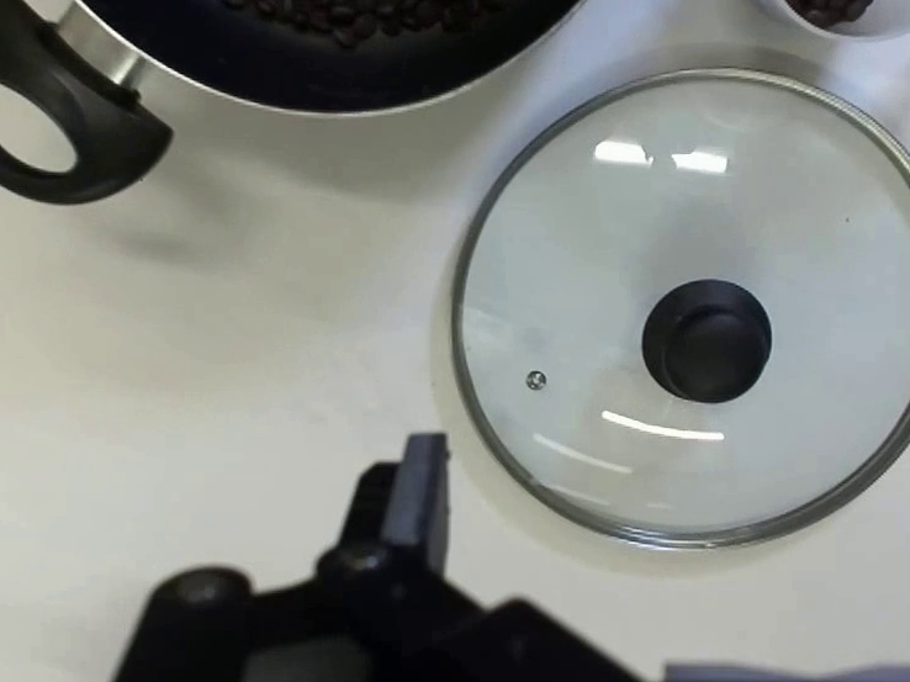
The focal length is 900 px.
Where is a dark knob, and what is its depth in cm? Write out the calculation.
Position in the image: (709, 328)
Opposite edges: (645, 328), (770, 353)
Size in the image = √((770 - 645)² + (353 - 328)²) = 127 px
Actual size ≈ 5.9 cm
Distance = focal length · actual size / size in the image = 900 · 5.9 / 127 = 41.8 cm
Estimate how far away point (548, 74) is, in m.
0.425
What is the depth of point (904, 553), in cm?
50.3
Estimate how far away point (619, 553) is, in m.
0.510
